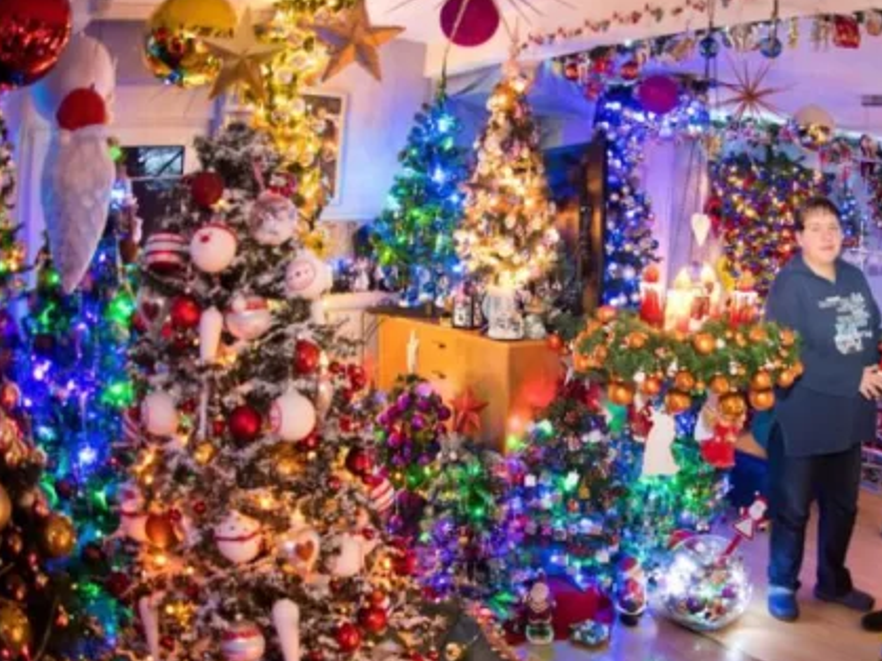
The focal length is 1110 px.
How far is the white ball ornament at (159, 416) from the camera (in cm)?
277.7
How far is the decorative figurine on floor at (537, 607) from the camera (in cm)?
448.4
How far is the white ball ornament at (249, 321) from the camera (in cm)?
277.1
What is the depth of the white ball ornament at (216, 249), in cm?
270.3
